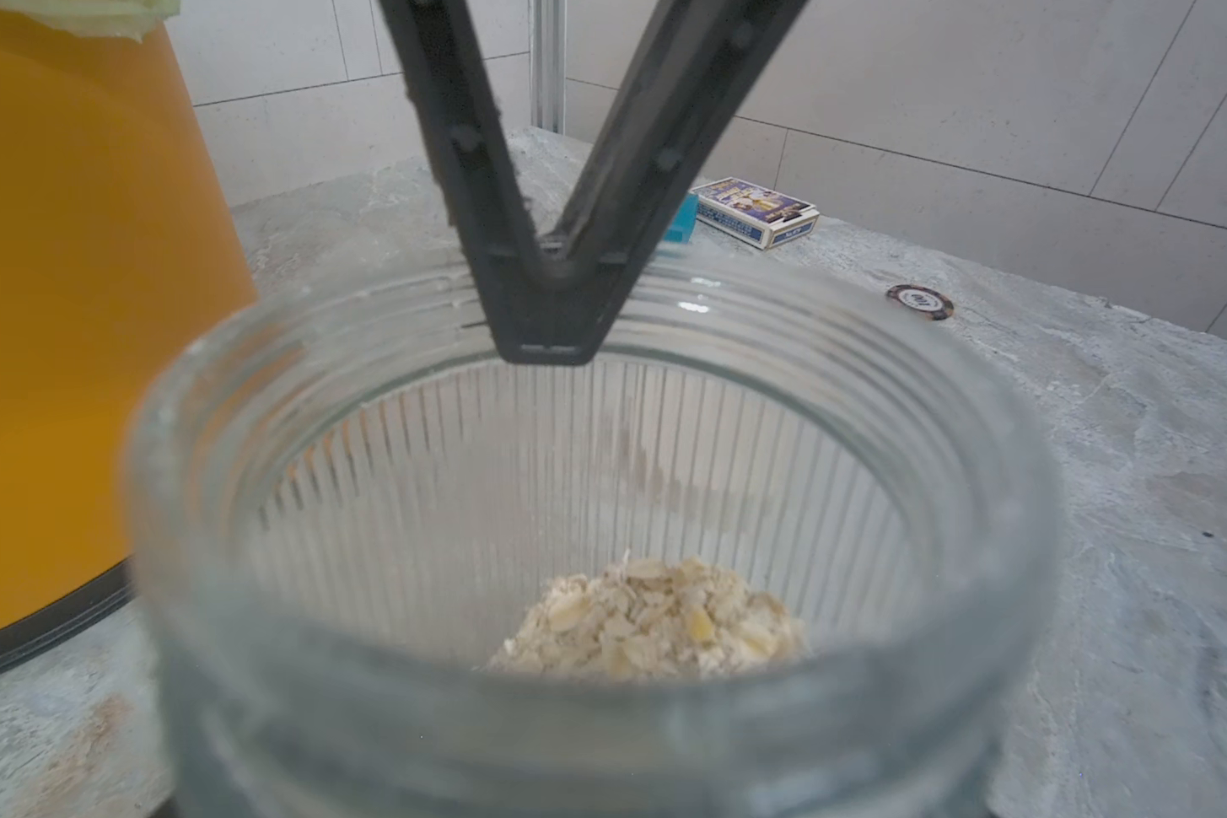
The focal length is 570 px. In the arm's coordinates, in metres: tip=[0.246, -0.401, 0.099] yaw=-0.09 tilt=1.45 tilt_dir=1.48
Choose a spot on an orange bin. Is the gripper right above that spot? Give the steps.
Orange bin: pixel (13, 248)
Where the gripper would land: below the image
Offset right in the image: about -0.150 m
Offset up in the image: about 0.091 m
Image right, in the arm's axes = (cos(yaw), sin(yaw)) = (cos(-0.09), sin(-0.09)) = (0.996, -0.090)
Image up, in the arm's axes = (-sin(yaw), cos(yaw)) = (0.090, 0.996)
Move = offset right * image right + offset up * image up = -0.150 * (0.996, -0.090) + 0.091 * (0.090, 0.996) = (-0.141, 0.104) m
New position = tip + move = (0.246, -0.401) + (-0.141, 0.104) = (0.105, -0.297) m
Length of the move = sqrt((-0.141)^2 + 0.104^2) = 0.175 m
Lined up (within 0.02 m)? 0.175 >= 0.02, so no
